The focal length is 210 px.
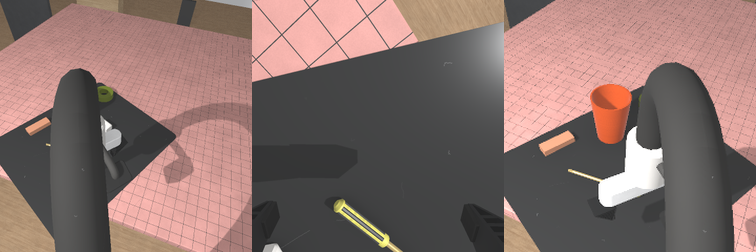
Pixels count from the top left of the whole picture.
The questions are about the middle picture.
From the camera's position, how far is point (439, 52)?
15.1cm

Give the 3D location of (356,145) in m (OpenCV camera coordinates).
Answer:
(-0.018, 0.016, 0.178)

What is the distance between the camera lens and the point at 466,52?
0.152m

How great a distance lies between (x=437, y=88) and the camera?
0.161m

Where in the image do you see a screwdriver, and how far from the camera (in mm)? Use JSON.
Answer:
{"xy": [363, 224], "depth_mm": 197}

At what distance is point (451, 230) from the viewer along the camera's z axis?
22.1 centimetres

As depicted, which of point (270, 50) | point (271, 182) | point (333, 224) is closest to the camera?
point (270, 50)

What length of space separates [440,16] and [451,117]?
3.106 feet

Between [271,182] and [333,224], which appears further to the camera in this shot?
[333,224]

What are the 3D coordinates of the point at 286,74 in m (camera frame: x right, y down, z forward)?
(-0.067, -0.038, 0.153)

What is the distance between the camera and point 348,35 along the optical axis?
145 mm

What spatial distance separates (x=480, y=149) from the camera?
0.184 meters

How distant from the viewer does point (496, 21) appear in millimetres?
975

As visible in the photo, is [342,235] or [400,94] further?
[342,235]

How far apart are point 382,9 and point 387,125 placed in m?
0.083

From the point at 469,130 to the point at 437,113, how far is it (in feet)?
0.100

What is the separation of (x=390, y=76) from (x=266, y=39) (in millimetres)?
91

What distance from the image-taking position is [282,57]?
0.489 ft
